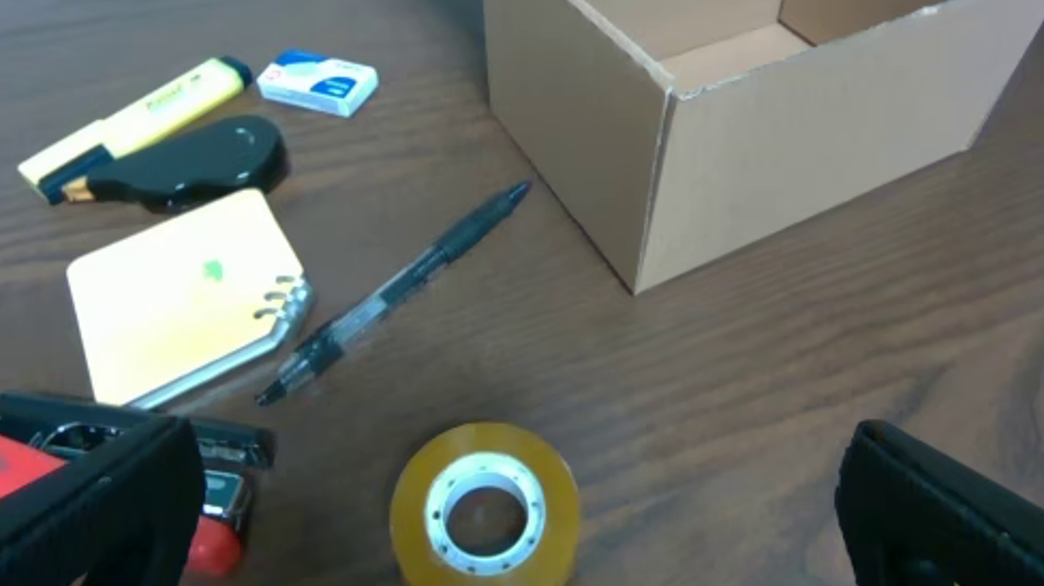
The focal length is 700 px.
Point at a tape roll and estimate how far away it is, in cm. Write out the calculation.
Position in the image: (478, 456)
Opposite edges: (392, 509), (578, 509)
Apparent size = 578 - 392 = 186 px
Real size ≈ 5.4 cm
Distance from the camera = focal length × real size / apparent size = 700 × 5.4 / 186 = 20.3 cm
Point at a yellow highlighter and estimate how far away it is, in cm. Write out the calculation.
Position in the image: (120, 133)
Opposite edges: (32, 187), (238, 61)
Apparent size = √((238 - 32)² + (187 - 61)²) = 241 px
Real size ≈ 11.4 cm
Distance from the camera = focal length × real size / apparent size = 700 × 11.4 / 241 = 33.1 cm
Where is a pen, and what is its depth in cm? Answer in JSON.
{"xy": [321, 349], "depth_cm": 25.3}
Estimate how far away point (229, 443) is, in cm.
22.6
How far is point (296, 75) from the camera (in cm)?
35.9
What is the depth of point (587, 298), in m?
0.28
